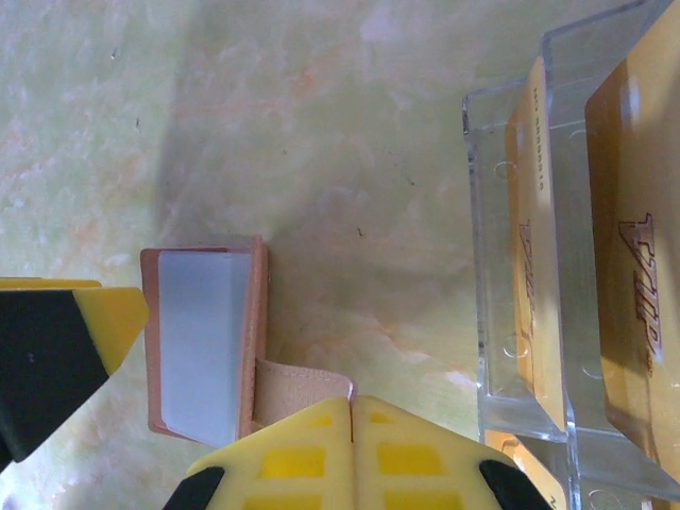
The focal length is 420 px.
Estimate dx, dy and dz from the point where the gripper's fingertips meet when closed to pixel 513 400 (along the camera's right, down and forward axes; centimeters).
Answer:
(5.8, 1.4, 5.2)

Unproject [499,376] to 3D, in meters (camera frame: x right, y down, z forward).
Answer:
(0.056, 0.043, 0.147)

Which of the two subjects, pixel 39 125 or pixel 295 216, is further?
pixel 39 125

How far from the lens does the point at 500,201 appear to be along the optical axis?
14.8 centimetres

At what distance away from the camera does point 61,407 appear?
14.3cm

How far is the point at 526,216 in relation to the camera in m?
0.131

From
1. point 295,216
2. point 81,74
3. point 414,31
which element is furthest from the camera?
point 81,74

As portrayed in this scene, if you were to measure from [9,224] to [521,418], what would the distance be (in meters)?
0.431

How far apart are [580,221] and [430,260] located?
0.053m

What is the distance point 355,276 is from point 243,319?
0.186ft

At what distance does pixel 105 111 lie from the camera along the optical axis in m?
0.287

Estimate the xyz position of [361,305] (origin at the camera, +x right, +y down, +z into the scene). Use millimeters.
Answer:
(8, 21, 177)

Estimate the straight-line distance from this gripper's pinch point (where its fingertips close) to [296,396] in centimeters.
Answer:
9.8

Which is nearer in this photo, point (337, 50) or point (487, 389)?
point (487, 389)

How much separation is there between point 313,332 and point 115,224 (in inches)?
6.87

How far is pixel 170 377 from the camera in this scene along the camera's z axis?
22.0 centimetres

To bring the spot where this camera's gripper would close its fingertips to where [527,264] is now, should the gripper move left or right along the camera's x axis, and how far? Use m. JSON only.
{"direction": "right", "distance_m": 0.057}

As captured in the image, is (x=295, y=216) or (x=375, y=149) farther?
(x=295, y=216)

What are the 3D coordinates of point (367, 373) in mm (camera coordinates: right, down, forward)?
(10, 50, 175)

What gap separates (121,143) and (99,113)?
0.039 m

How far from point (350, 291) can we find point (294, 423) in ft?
0.342

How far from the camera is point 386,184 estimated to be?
173 mm

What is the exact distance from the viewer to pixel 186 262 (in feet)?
0.694

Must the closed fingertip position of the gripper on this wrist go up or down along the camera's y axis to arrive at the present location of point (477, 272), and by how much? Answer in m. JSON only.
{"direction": "up", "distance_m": 0.030}

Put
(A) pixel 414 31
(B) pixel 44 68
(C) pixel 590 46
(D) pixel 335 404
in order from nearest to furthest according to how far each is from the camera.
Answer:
(D) pixel 335 404 → (C) pixel 590 46 → (A) pixel 414 31 → (B) pixel 44 68

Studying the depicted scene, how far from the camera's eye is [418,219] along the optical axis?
16.5 centimetres

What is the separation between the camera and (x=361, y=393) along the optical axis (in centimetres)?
17.7
